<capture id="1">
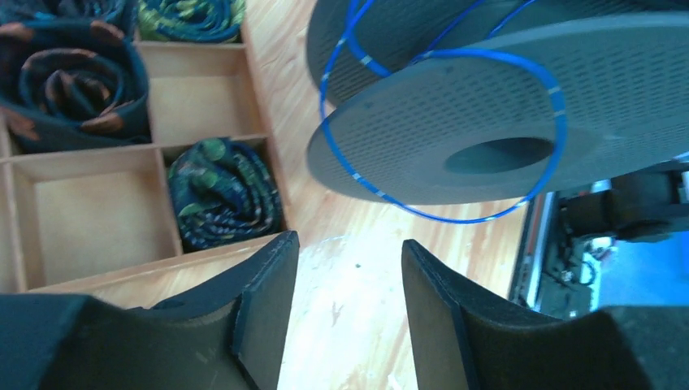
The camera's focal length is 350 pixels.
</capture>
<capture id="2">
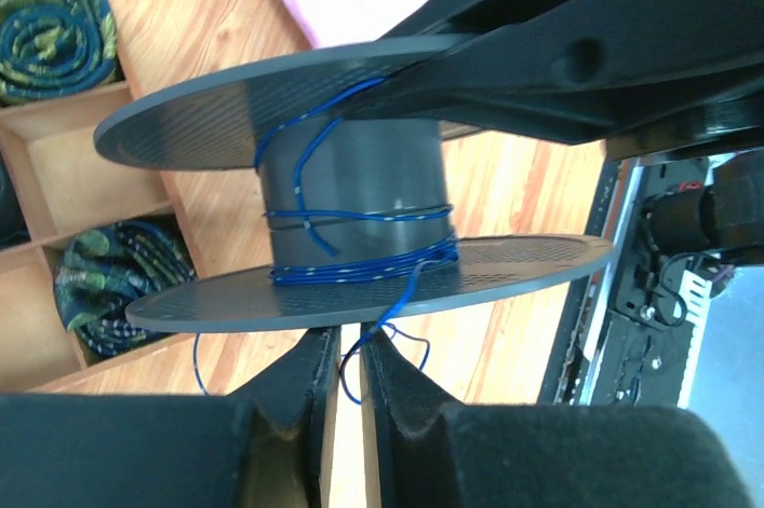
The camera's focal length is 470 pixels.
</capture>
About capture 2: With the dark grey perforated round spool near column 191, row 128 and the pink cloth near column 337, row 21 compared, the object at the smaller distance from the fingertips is the dark grey perforated round spool.
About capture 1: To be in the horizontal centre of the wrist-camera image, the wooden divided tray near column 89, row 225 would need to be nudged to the right.
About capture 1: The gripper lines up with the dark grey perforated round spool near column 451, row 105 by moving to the right.
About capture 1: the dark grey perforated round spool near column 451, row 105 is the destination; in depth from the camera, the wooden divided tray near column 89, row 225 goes closer
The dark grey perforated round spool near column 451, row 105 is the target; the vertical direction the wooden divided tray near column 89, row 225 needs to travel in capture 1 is up.
